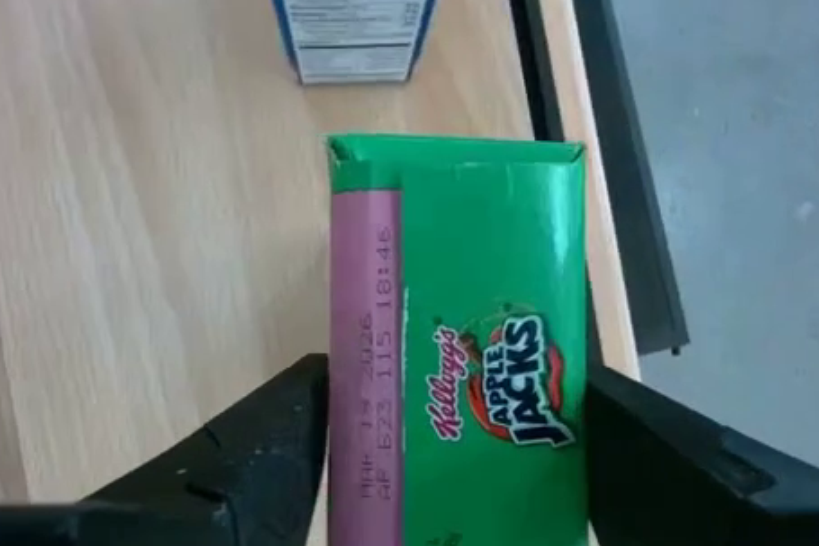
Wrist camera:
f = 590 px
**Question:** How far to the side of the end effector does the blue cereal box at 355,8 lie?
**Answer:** left 2.2 centimetres

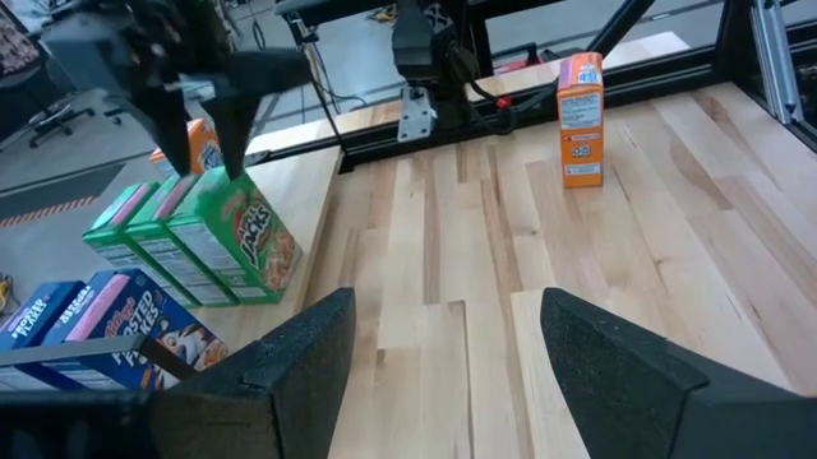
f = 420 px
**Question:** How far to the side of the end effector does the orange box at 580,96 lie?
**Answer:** right 15.0 centimetres

